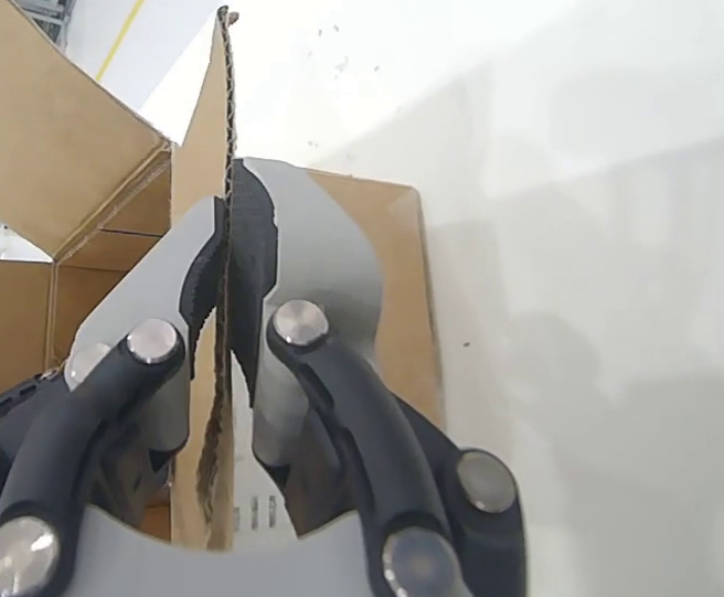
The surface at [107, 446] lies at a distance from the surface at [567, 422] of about 8.6 inches.
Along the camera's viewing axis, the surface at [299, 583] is 2.4 inches out.
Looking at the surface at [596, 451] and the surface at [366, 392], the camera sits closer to the surface at [366, 392].
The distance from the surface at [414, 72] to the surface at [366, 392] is 11.5 inches.
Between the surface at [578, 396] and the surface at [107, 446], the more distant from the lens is the surface at [578, 396].
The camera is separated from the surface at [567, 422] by 9.9 inches.
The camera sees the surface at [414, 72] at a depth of 12.9 inches.
